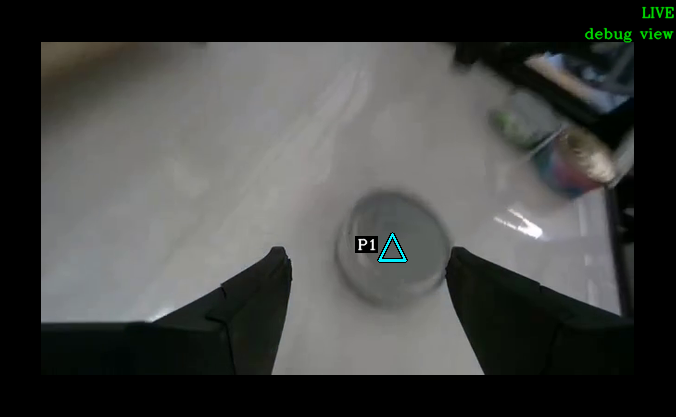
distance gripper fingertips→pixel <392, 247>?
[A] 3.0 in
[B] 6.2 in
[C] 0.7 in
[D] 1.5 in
B
